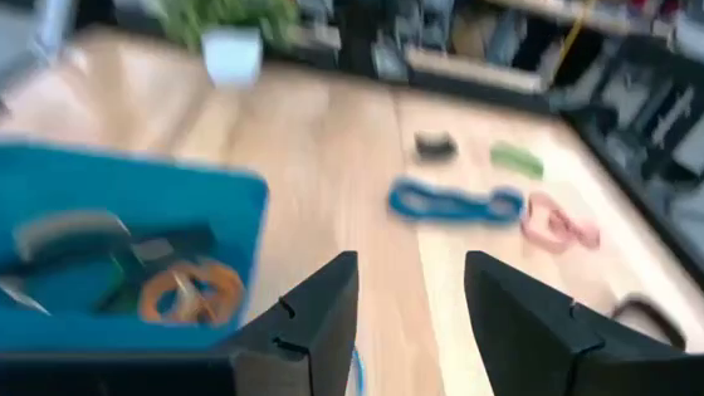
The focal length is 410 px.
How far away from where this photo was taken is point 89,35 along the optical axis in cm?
54.9

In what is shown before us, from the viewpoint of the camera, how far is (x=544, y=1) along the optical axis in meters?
2.018

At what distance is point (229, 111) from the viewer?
0.476 metres

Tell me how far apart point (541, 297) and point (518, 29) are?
2.701 metres

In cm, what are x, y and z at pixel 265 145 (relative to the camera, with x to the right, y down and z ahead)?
(-9.1, -5.6, 43.8)

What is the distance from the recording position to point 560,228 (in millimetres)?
428

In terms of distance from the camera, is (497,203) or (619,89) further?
(619,89)

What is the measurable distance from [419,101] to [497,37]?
6.864 feet

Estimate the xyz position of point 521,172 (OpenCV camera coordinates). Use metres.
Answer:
(0.212, -0.031, 0.501)

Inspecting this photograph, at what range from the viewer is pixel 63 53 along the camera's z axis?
50.0 centimetres

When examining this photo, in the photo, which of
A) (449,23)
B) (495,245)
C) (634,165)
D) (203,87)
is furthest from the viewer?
(449,23)

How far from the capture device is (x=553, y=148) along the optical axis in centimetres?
57.3

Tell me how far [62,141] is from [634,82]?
4.287 metres

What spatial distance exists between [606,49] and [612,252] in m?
2.496

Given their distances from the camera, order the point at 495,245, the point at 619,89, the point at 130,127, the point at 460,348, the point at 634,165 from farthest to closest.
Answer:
1. the point at 619,89
2. the point at 634,165
3. the point at 130,127
4. the point at 495,245
5. the point at 460,348

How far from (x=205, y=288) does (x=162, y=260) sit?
0.122 ft

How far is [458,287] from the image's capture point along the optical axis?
0.337 meters

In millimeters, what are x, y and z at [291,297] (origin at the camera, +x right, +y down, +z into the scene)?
(-11, 19, 78)

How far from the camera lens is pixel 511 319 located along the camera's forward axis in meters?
0.077

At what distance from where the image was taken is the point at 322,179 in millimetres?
414

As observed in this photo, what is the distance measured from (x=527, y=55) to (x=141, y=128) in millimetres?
2535

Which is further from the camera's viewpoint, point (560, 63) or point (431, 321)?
point (560, 63)

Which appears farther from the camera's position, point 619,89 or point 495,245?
point 619,89
